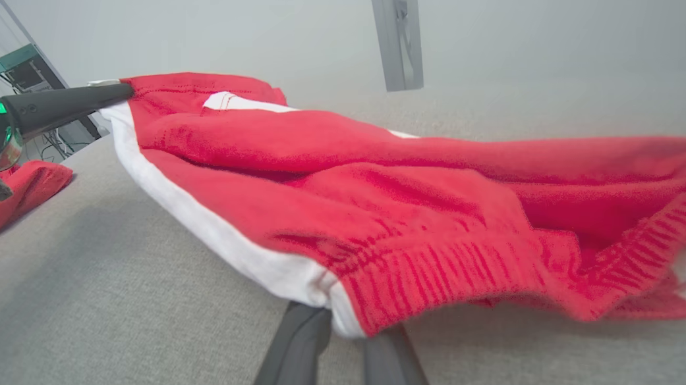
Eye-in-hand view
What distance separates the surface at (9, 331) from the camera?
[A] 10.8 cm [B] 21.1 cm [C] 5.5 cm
[B]
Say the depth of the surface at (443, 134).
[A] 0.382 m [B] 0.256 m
[B]
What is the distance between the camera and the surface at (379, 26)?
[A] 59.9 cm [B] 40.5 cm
[A]
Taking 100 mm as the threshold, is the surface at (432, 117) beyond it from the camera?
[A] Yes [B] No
[A]
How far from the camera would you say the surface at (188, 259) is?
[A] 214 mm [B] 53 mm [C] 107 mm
[A]
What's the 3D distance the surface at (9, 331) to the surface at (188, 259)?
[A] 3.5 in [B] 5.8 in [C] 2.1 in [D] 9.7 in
[B]
